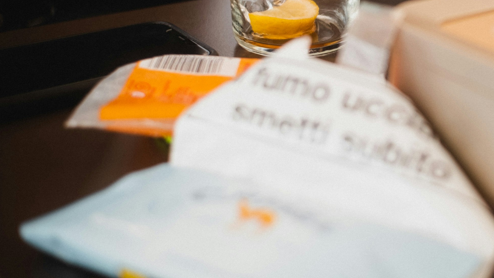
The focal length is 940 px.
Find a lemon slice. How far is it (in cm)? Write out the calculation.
Pixel: (286, 19)
Edge pixels: (252, 28), (319, 10)
Size in pixels = sqrt((319 - 252)**2 + (28 - 10)**2) = 69 px
Physical size ~ 4.0 cm
Depth = focal length * physical size / size in pixels = 940 * 4.0 / 69 = 54.5 cm
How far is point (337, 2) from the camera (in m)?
0.562
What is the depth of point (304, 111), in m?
0.391
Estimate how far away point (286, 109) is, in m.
0.393
